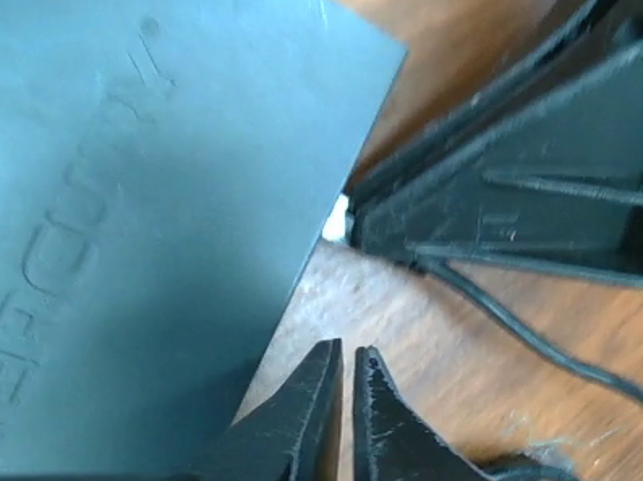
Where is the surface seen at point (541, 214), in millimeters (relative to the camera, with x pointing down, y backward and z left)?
(-7, -160, -57)

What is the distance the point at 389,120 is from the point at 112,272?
0.096m

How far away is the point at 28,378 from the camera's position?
0.145 meters

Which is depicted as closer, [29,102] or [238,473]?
[238,473]

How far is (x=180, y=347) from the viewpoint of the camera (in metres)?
0.144

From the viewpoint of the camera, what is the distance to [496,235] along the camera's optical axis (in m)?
0.162

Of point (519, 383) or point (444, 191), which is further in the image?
point (519, 383)

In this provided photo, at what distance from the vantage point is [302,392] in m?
0.114

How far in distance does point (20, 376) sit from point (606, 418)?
201mm

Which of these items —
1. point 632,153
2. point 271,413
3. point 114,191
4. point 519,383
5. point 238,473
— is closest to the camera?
point 238,473

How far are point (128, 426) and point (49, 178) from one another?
0.194ft

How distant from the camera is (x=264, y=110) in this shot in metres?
0.142

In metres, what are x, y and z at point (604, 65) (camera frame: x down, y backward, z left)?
(-0.039, -0.134, -0.063)

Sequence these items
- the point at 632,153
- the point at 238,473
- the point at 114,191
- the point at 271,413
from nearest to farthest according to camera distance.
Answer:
the point at 238,473 → the point at 271,413 → the point at 114,191 → the point at 632,153

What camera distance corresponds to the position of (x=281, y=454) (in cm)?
8.6

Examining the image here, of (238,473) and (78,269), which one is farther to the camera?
(78,269)

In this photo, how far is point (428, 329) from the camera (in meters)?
0.204

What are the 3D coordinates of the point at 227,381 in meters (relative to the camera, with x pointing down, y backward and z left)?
(0.033, -0.152, 0.022)

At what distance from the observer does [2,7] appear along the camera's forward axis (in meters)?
0.136

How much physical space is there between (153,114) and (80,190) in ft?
0.070

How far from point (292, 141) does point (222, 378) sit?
57 millimetres

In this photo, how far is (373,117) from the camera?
15.0 cm

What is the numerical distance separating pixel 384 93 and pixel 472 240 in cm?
4.4
